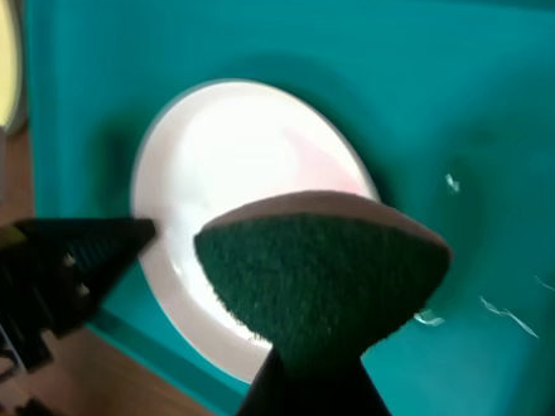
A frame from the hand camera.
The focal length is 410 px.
Q1. Who's farther from the camera here, the spot at pixel (237, 126) or the spot at pixel (534, 260)?
A1. the spot at pixel (237, 126)

Q2. Who's farther from the camera here, the spot at pixel (428, 138) or the spot at pixel (28, 172)?
A2. the spot at pixel (28, 172)

Q3. Who's farther from the camera here, the spot at pixel (546, 359) or the spot at pixel (120, 121)?
A3. the spot at pixel (120, 121)

Q4. How far away from the viewer does the spot at pixel (479, 141) sit?
A4. 18.0cm

Q5. distance from the spot at pixel (534, 260) to the spot at pixel (546, 359)?
A5. 4.7cm

